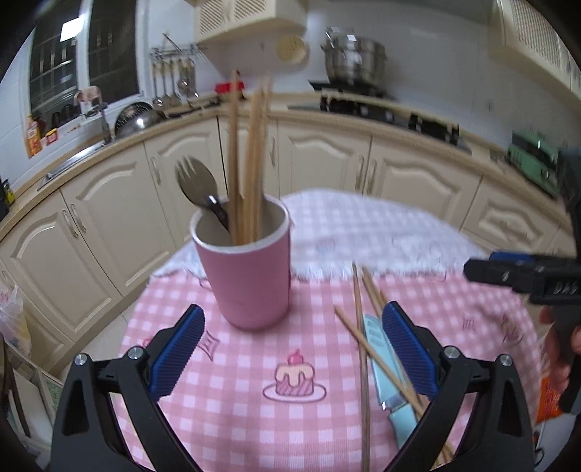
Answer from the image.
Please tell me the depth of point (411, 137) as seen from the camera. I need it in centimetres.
roughly 57.8 centimeters
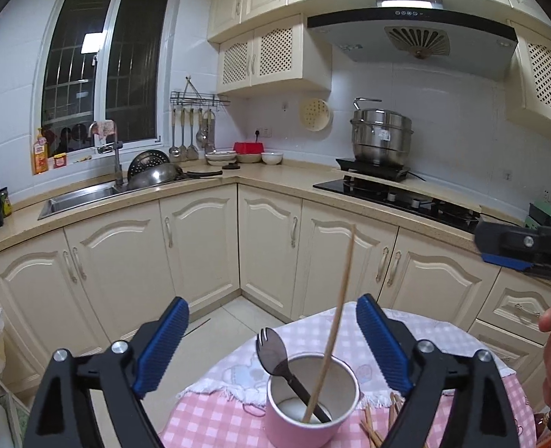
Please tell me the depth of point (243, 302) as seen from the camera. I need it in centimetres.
roughly 140.8 centimeters
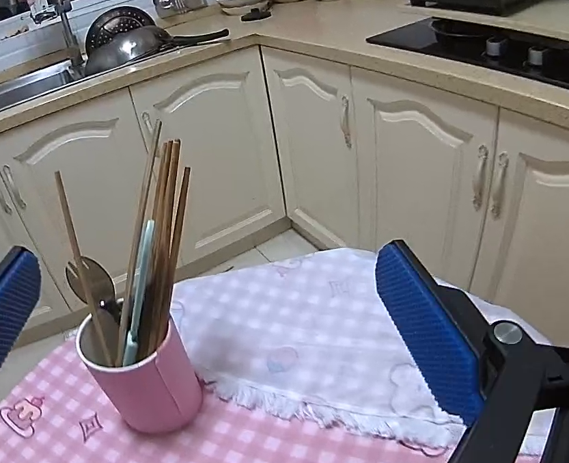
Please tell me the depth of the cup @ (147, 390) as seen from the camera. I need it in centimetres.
roughly 30.1 centimeters
